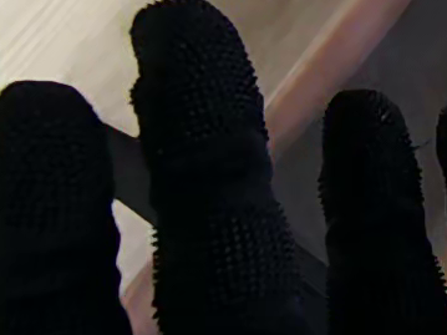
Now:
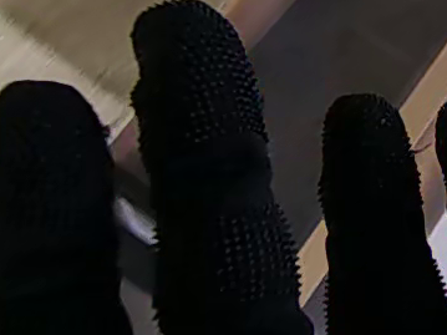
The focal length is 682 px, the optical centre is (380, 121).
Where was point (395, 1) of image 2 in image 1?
out of view
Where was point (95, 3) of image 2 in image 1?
hidden
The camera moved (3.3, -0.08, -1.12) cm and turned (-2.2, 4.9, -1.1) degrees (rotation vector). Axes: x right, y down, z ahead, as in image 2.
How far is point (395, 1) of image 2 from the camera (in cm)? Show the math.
Same point in image 1: out of view, so can't triangulate
Depth: about 51.7 cm
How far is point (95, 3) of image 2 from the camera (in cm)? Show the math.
Same point in image 1: hidden, so can't triangulate
Depth: about 33.6 cm
